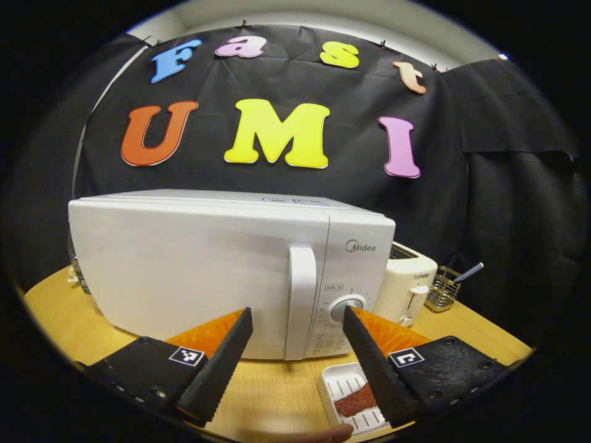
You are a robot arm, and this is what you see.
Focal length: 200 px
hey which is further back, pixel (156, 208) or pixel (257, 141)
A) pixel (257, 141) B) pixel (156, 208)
A) pixel (257, 141)
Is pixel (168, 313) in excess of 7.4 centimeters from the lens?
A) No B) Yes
B) Yes
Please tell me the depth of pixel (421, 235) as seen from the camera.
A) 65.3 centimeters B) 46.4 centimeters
A) 65.3 centimeters
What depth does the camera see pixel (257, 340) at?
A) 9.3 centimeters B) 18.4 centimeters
B) 18.4 centimeters
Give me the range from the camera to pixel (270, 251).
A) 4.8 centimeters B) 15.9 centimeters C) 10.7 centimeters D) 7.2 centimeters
B) 15.9 centimeters
